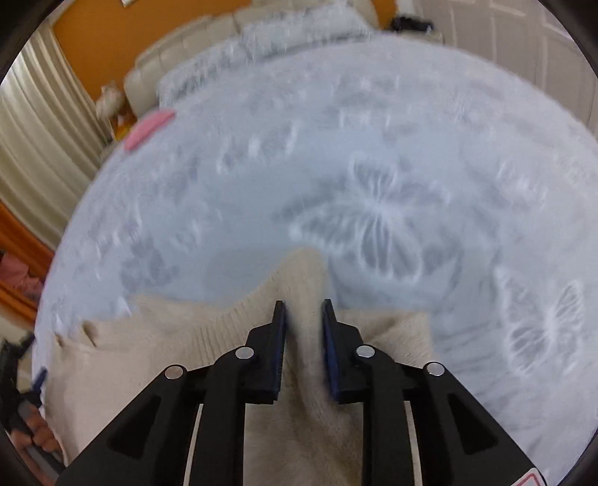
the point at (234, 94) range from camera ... 543 mm.
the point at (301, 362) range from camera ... 116 mm.
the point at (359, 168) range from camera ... 214 mm.
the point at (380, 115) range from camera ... 265 mm.
